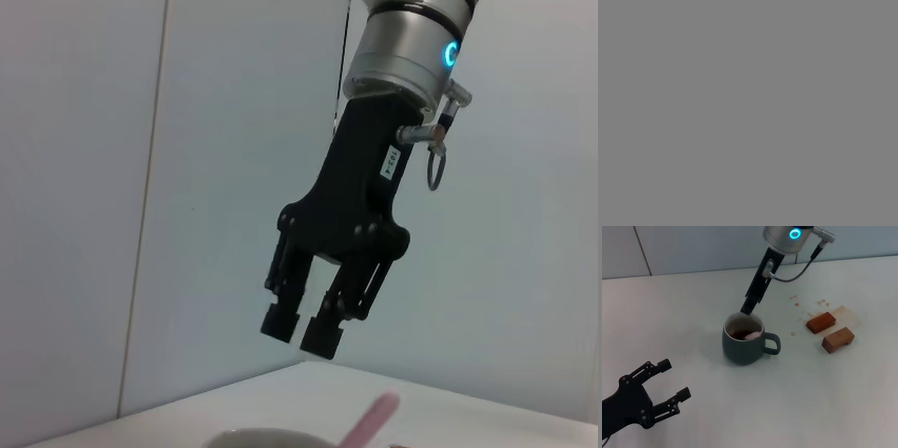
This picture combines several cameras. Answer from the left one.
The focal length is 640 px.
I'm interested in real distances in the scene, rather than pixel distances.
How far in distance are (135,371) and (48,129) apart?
26.0 cm

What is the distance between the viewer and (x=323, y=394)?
2.615ft

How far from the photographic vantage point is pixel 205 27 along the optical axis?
2.259 feet

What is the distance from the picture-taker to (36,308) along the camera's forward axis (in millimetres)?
537

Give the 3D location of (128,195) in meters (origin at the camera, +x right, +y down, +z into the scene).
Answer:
(-0.163, -0.027, 0.615)

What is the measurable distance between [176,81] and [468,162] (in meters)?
0.449

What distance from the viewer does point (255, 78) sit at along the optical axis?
784 millimetres

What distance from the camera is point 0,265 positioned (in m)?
0.504

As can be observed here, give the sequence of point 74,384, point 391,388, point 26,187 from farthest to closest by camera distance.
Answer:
point 391,388, point 74,384, point 26,187

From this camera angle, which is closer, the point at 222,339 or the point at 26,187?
the point at 26,187

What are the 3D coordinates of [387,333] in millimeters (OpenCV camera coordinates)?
(131, 162, 946)

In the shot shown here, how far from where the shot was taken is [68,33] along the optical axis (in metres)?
0.535

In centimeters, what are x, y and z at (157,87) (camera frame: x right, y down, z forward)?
(-13.9, -13.4, 63.5)

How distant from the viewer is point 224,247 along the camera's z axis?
761mm

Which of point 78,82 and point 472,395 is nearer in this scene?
point 78,82

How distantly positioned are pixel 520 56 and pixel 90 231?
2.067ft

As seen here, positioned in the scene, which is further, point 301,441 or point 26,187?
point 26,187

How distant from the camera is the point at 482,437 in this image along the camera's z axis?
0.695 metres

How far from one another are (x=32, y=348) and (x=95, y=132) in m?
0.192

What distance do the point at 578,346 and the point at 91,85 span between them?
67.8 cm

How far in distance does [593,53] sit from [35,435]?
0.798 meters

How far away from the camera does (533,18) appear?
88.9 centimetres

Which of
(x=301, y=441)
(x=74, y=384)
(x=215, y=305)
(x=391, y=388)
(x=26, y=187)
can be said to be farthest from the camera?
(x=391, y=388)
